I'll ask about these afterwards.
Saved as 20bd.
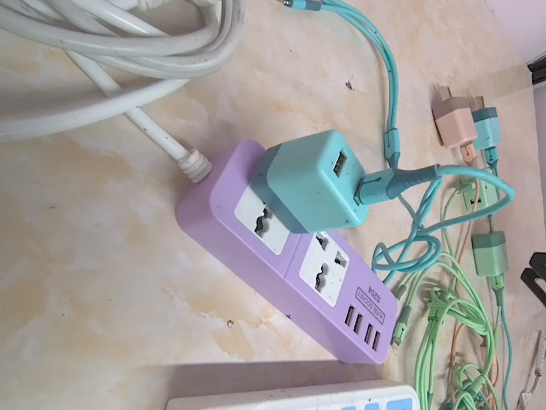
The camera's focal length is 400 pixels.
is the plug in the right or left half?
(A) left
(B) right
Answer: B
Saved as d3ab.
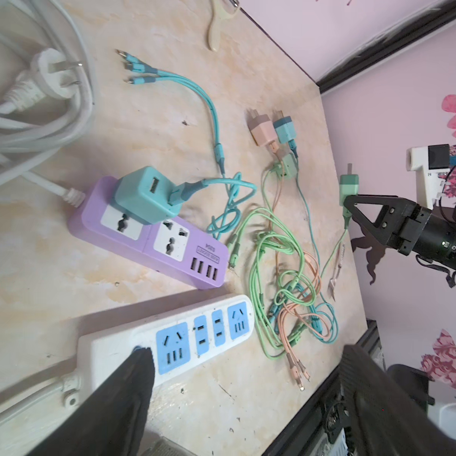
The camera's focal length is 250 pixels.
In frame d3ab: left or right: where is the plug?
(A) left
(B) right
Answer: A
